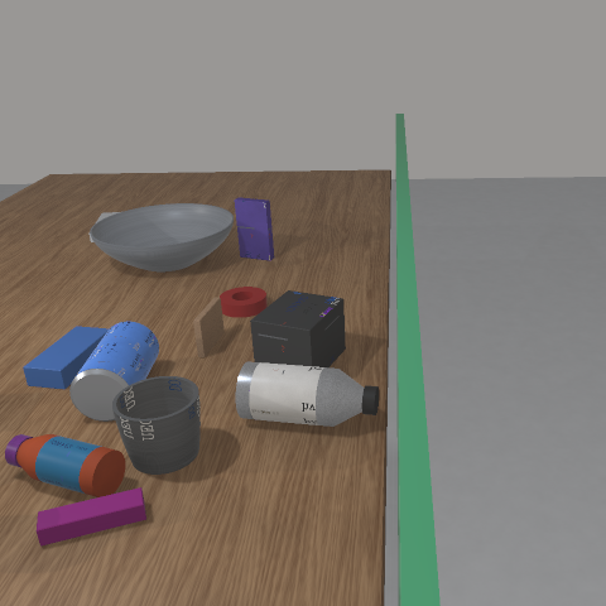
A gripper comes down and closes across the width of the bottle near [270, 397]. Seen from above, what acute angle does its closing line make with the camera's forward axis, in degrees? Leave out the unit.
16
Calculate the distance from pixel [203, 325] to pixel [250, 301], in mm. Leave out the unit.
129
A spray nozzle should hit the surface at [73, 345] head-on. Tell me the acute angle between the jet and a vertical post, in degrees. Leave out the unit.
0
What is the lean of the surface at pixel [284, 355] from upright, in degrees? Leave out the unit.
0
